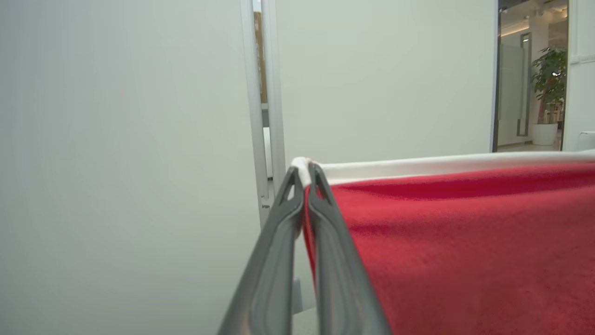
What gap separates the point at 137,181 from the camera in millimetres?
532

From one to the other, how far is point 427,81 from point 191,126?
2.460 feet

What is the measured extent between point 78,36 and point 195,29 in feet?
0.790

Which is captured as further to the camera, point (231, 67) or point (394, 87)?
point (394, 87)

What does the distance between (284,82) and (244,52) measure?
0.125 m

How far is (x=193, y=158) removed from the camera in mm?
566

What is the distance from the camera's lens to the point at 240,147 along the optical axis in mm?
599

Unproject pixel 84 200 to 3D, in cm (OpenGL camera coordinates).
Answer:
(-49.1, -9.0, -50.0)

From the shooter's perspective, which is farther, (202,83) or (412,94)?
(412,94)

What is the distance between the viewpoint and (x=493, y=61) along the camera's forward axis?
84.3 centimetres

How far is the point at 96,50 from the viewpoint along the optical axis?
47.1 cm

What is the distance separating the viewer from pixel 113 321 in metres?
0.546

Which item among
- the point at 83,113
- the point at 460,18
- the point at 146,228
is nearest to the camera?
the point at 83,113

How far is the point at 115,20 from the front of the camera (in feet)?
1.556

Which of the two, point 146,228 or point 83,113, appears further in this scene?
point 146,228

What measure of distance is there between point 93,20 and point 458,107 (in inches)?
42.99

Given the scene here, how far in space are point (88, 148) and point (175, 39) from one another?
31.7cm

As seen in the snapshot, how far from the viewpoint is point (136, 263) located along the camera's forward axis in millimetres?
551

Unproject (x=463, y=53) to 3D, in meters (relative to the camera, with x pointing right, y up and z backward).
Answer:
(0.591, 0.384, -0.791)

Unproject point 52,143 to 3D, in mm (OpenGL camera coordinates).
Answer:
(-536, 39, -467)

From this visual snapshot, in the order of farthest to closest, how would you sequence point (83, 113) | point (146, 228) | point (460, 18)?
point (460, 18), point (146, 228), point (83, 113)

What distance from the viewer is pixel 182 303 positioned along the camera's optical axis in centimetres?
59.9

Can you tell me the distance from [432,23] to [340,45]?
0.355 meters
